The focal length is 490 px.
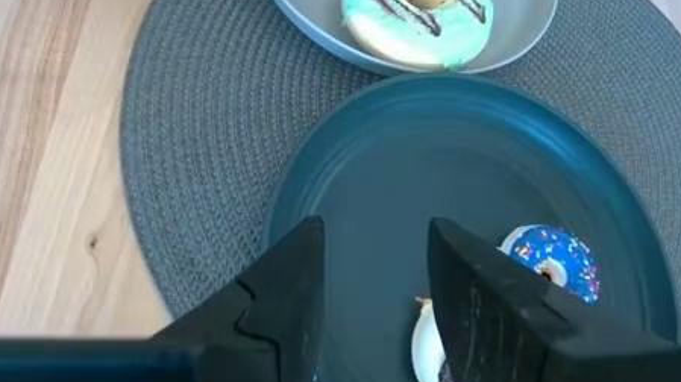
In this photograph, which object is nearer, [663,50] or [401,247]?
[401,247]

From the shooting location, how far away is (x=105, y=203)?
215mm

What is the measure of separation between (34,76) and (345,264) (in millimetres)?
170

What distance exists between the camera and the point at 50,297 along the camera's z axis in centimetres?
19.7

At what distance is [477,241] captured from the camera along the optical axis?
9.3 cm

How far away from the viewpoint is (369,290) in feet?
0.735

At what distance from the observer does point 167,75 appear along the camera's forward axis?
240 millimetres

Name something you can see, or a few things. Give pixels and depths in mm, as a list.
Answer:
- purple sprinkled donut (551, 263): 230 mm
- grey plate (534, 17): 296 mm
- dark plate (366, 190): 240 mm

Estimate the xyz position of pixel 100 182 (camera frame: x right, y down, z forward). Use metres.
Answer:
(-0.107, -0.004, 0.217)

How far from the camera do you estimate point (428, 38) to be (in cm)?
24.3

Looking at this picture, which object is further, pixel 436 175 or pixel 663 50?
pixel 663 50

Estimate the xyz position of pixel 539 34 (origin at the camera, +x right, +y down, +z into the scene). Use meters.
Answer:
(0.116, -0.092, 0.284)

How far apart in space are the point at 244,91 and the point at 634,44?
0.875ft

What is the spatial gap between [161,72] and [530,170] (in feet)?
0.650

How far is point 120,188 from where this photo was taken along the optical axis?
21.8 centimetres

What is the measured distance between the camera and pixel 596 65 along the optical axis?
0.314 m

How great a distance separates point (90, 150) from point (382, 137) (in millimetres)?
138

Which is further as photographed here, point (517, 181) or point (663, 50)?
point (663, 50)
